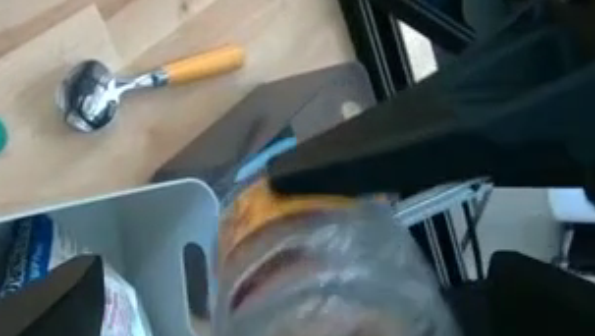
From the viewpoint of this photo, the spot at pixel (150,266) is 0.377 m away.
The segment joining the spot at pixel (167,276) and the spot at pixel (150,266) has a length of 0.014 m.
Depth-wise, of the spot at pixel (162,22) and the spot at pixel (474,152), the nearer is the spot at pixel (474,152).
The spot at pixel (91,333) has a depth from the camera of 0.098 m.
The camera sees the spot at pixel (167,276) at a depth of 0.372 m.
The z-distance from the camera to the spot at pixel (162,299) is 0.376 m.
